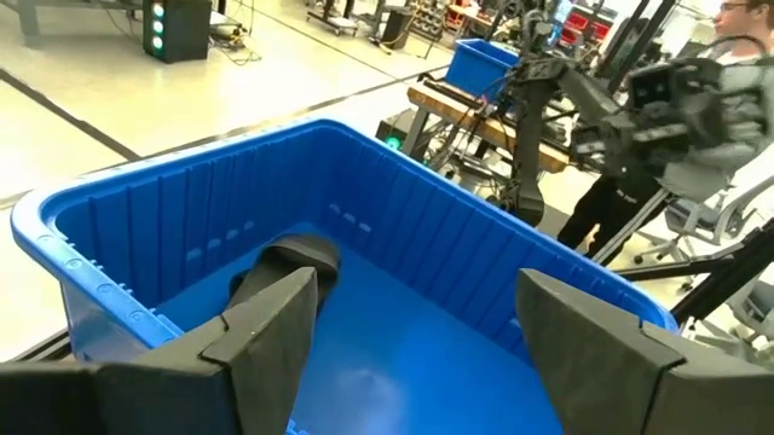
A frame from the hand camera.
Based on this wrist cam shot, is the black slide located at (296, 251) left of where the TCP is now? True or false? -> true
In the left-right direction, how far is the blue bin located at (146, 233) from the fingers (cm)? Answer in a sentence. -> Measured sideways from the fingers, the position of the blue bin located at (146, 233) is 26.9 cm left.
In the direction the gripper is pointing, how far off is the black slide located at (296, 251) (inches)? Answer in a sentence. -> Only counting the approach direction, the black slide located at (296, 251) is forward of the fingertip plane by 14.0 in.
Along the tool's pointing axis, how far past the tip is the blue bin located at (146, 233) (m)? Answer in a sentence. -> The blue bin located at (146, 233) lies ahead of the gripper tips, along the gripper axis, by 0.286 m.
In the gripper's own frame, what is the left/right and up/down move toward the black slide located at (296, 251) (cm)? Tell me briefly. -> The gripper should go 12.8 cm left and 15.0 cm down.
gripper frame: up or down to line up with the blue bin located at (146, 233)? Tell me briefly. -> It's down.
